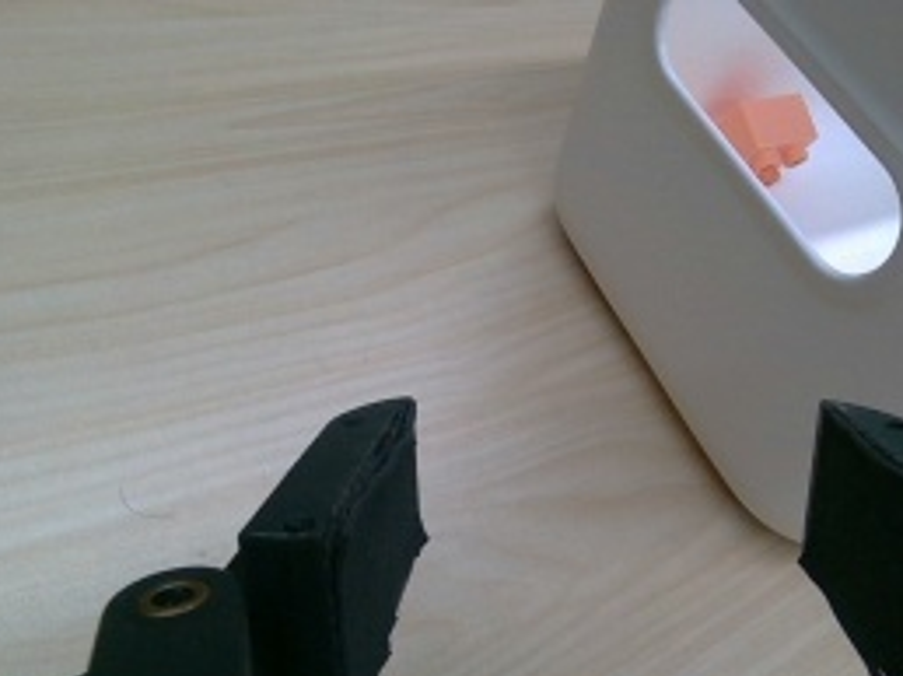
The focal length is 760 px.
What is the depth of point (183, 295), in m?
0.220
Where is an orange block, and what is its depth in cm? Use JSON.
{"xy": [768, 127], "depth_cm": 28.7}
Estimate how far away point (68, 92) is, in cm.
24.9
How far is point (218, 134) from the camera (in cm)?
25.6
